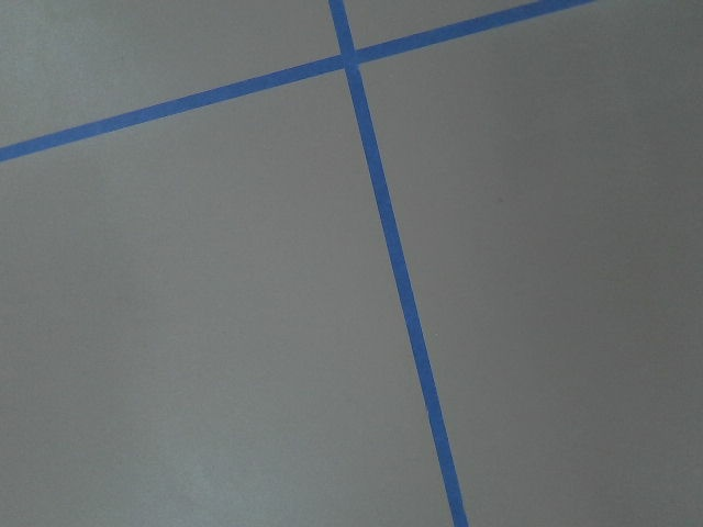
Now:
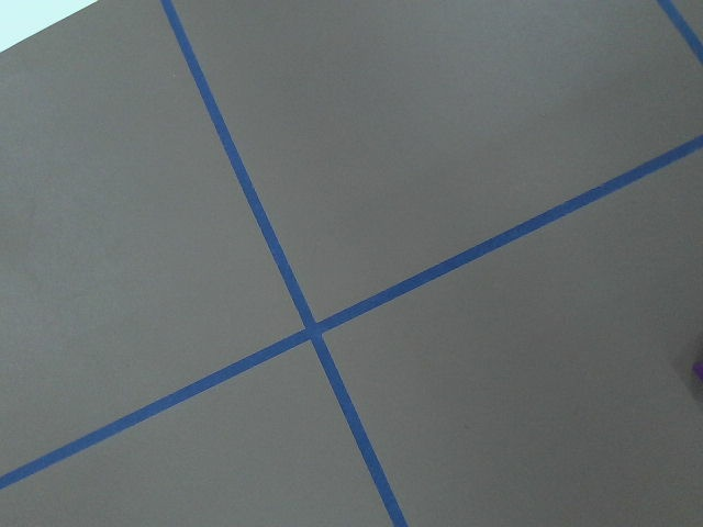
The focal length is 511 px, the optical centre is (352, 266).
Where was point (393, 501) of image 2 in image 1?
[401, 261]
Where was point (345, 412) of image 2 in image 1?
[368, 159]
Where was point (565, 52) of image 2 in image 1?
out of view
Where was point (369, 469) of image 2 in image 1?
[382, 224]
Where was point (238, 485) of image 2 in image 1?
[234, 215]
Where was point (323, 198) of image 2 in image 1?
out of view
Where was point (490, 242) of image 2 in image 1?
out of view
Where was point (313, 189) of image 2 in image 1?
out of view
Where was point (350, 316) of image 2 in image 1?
[397, 50]
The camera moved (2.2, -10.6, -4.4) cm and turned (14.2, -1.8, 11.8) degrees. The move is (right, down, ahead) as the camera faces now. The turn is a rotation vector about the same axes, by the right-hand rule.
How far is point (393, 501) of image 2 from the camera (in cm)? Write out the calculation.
Match in image 1: (401, 261)
Lens distortion: small
Corrected for the turn = (401, 261) rotated by (-14.2, 1.8, -11.8) degrees = (430, 377)
Parallax in y = 377 - 501 = -124 px
Pixels from centre = 377 - 266 = 111 px
Depth = (focal length * move down - pixels from centre * move ahead) / parallax = (511 * (-10.6) - 111 * (-4.4)) / (-124) = (-5416.6 - (-488.4)) / (-124) = -4928.2 / (-124) = 39.7 cm
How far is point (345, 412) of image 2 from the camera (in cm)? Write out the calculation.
Match in image 1: (368, 159)
Lens distortion: small
Corrected for the turn = (368, 159) rotated by (-14.2, 1.8, -11.8) degrees = (375, 284)
Parallax in y = 284 - 412 = -128 px
Pixels from centre = 284 - 266 = 18 px
Depth = (focal length * move down - pixels from centre * move ahead) / parallax = (511 * (-10.6) - 18 * (-4.4)) / (-128) = (-5416.6 - (-79.2)) / (-128) = -5337.4 / (-128) = 41.7 cm
